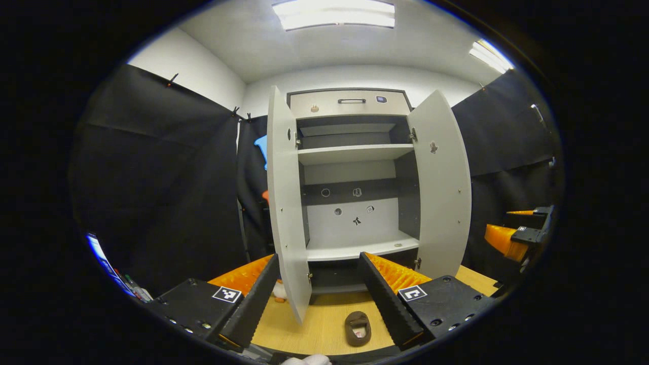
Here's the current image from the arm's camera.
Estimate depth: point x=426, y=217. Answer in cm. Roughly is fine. 51cm
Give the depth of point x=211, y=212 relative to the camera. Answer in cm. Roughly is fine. 80cm
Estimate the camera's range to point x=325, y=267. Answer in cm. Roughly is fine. 75cm
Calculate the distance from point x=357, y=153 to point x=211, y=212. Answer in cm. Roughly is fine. 90cm
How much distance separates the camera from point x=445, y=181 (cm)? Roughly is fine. 39cm
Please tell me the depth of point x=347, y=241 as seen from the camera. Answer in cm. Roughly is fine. 73cm
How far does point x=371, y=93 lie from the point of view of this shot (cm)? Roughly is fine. 60cm
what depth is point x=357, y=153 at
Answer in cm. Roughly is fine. 66cm
